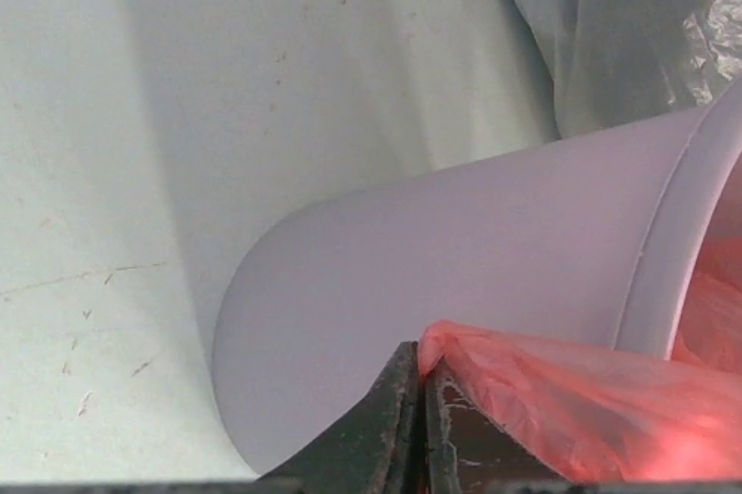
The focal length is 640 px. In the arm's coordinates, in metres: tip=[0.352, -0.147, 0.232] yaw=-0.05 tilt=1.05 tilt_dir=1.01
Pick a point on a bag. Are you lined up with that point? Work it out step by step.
Bag: at (659, 6)
Going straight down, the gripper lands at: (135, 315)
Gap right in the picture ≈ 0.232 m
Gap up in the picture ≈ 0.165 m
Picture right, in the arm's axes = (cos(yaw), sin(yaw)) = (cos(-0.05), sin(-0.05)) = (0.999, -0.050)
Picture up, in the arm's axes = (-sin(yaw), cos(yaw)) = (0.050, 0.999)
Move = gap right × picture right + gap up × picture up = 0.232 × (0.999, -0.050) + 0.165 × (0.050, 0.999) = (0.240, 0.153) m
Target = tip + move = (0.352, -0.147) + (0.240, 0.153) = (0.592, 0.006) m
Length of the move = √(0.240² + 0.153²) = 0.285 m
Lined up (within 0.02 m)? 0.285 ≥ 0.02, so no
